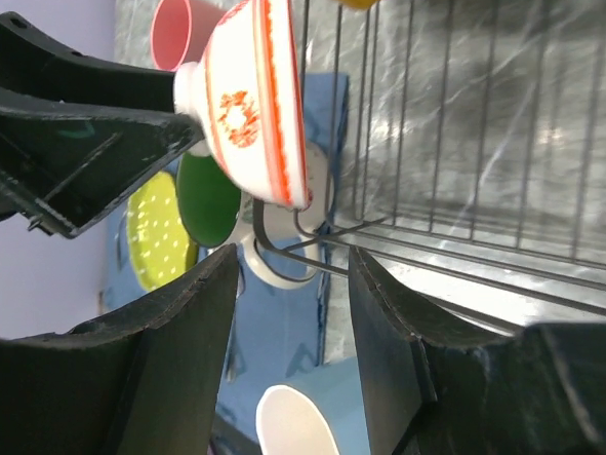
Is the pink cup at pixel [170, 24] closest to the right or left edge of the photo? Left
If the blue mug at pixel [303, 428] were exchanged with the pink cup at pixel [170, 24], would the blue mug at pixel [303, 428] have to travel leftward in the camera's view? Yes
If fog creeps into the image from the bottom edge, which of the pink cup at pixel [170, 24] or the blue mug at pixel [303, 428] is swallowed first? The blue mug
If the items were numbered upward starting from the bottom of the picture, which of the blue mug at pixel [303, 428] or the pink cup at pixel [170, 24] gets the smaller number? The blue mug
